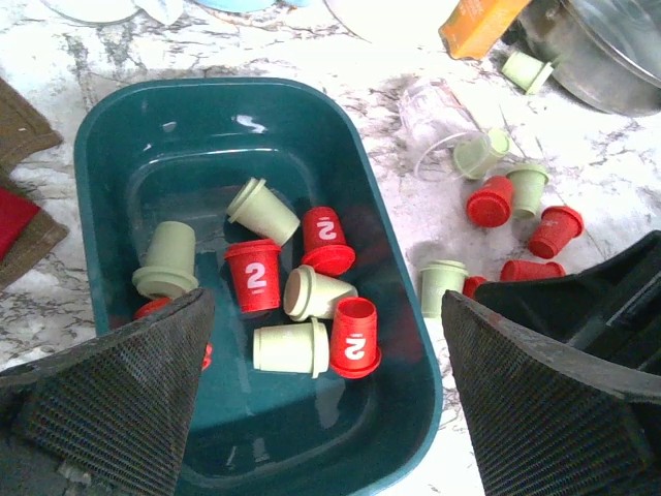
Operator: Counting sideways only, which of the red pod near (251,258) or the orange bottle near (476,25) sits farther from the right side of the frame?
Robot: the red pod
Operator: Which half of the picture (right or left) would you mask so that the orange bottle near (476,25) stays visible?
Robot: left
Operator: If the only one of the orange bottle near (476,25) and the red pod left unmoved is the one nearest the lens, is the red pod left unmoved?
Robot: yes
